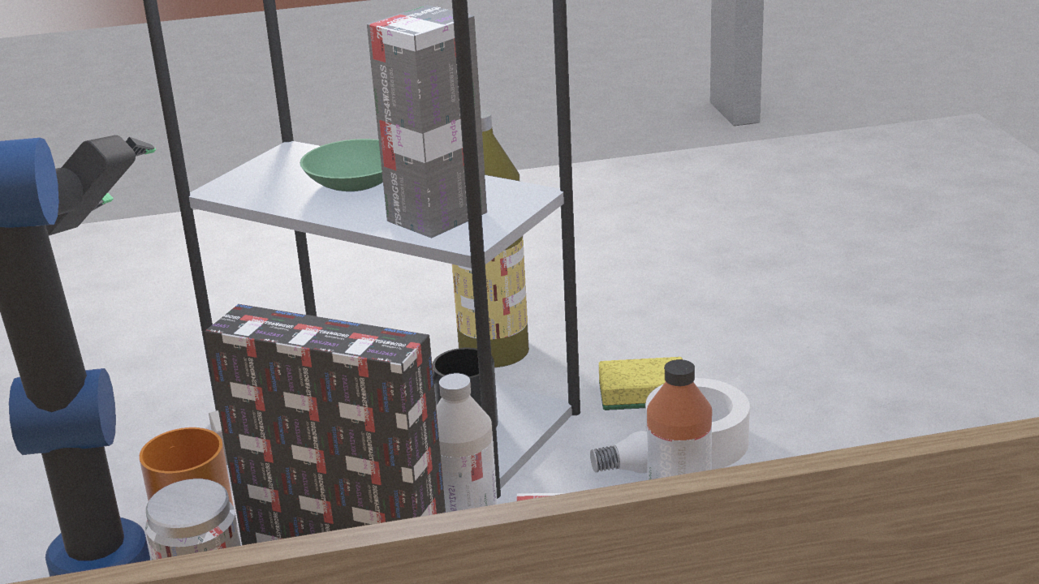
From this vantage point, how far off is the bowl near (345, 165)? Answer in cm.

Approx. 153 cm

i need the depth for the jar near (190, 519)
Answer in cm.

Approx. 121 cm

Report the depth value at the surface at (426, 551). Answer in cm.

Approx. 83 cm

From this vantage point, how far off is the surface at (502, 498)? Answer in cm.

Approx. 145 cm

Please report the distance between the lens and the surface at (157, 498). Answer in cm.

Approx. 124 cm

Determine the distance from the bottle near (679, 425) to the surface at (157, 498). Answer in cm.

Approx. 49 cm

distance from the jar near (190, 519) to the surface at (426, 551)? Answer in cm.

Approx. 45 cm

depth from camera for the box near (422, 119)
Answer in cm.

Approx. 131 cm

